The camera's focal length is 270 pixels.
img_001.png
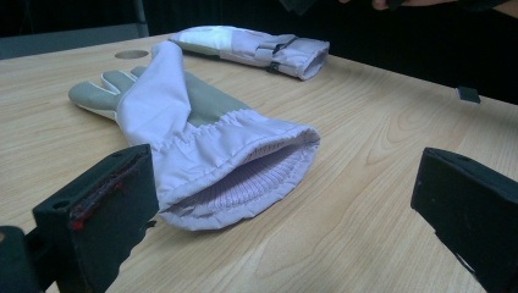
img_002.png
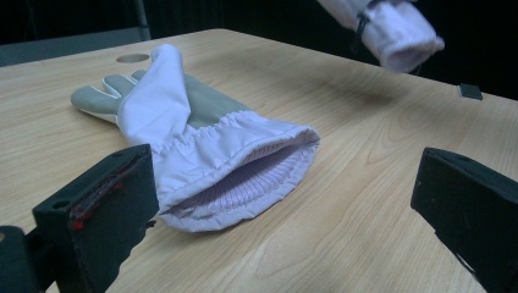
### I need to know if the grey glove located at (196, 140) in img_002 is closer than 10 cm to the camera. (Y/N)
N.

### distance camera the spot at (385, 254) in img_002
Approximately 14.5 cm.

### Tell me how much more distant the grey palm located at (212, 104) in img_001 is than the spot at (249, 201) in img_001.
Approximately 5.2 cm.

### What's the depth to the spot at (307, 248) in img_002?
Approximately 14.7 cm.

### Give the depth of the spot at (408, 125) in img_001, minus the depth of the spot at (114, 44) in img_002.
-121.8 cm.

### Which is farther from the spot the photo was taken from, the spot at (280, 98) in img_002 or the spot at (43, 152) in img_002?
The spot at (280, 98) in img_002.

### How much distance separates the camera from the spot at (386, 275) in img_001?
Approximately 13.6 cm.

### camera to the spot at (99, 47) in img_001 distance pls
Approximately 44.6 cm.

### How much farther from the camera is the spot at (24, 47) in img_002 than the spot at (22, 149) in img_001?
99.7 cm.

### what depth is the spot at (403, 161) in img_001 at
Approximately 21.7 cm.

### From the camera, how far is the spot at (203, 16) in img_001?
Approximately 147.3 cm.

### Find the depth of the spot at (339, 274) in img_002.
Approximately 13.5 cm.

